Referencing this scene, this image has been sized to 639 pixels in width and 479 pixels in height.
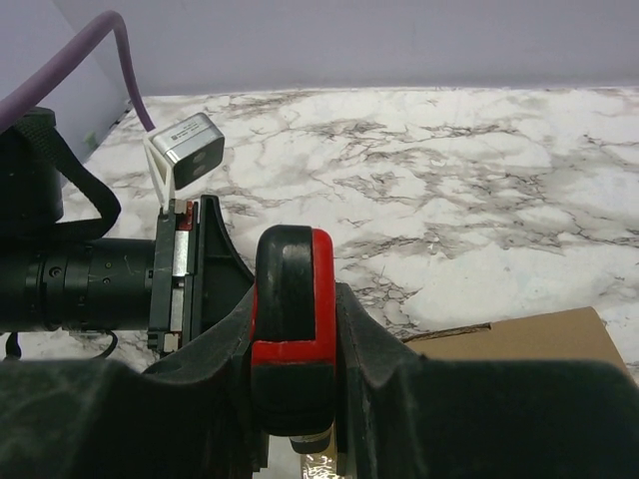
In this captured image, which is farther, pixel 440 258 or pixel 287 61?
pixel 287 61

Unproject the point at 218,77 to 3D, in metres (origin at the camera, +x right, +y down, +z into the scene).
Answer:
(-0.161, -0.254, 0.599)

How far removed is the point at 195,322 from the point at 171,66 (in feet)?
1.760

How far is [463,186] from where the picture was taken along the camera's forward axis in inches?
15.21

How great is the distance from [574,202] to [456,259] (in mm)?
120

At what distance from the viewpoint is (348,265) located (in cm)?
36.2

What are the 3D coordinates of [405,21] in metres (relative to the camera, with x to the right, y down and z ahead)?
(0.096, -0.256, 0.449)

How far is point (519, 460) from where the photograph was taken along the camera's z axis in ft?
0.094

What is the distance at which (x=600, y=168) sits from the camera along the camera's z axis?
36.2 centimetres

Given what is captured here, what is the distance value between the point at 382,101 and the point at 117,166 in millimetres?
380

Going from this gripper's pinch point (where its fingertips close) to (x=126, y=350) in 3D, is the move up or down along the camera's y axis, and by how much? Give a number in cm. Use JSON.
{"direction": "down", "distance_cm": 8.2}

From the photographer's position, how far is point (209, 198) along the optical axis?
0.777 ft

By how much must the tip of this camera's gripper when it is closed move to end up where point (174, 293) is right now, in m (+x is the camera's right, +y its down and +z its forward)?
(-0.076, 0.009, 0.067)

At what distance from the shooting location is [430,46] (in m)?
0.464

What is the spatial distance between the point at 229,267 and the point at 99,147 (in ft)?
1.601

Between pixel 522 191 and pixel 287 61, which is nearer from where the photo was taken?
pixel 522 191

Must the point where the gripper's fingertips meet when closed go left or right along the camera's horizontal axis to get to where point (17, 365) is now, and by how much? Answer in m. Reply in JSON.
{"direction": "left", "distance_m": 0.021}

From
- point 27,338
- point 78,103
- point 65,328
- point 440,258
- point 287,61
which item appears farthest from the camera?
point 78,103

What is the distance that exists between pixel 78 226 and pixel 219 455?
7.65 inches

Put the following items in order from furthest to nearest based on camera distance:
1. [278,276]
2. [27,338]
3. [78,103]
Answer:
[78,103] → [27,338] → [278,276]

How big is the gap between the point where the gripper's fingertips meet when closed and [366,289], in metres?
0.200

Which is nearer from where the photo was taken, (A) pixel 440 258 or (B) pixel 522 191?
(A) pixel 440 258

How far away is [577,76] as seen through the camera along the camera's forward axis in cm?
43.6

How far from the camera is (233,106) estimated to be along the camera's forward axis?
22.66 inches

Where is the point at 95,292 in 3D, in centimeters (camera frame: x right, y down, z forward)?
(-12.4, 2.7, 21.1)

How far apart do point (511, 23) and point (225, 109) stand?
38.4 centimetres

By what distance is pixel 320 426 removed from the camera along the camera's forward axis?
3.33 inches
